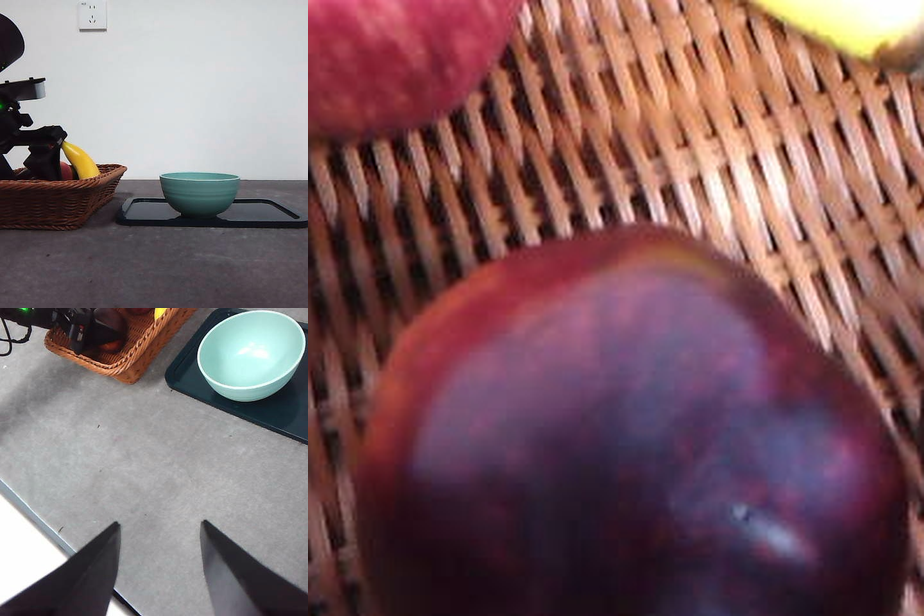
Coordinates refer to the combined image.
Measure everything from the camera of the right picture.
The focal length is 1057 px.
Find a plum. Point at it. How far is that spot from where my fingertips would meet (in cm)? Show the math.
Where the fingertips would meet: at (607, 421), depth ≈ 12.3 cm
Plum: at (629, 483), depth ≈ 10.2 cm
Forward = object depth - fingertip depth = 10.2 - 12.3 = -2.1 cm
Right of the fingertips ≈ 0.2 cm
Down from the fingertips ≈ 0.1 cm
Total distance = √(forward² + right² + down²) = √((-2.1)² + 0.2² + 0.1²) = 2.1 cm
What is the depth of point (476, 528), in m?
0.104
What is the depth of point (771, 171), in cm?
17.7
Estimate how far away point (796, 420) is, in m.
0.109
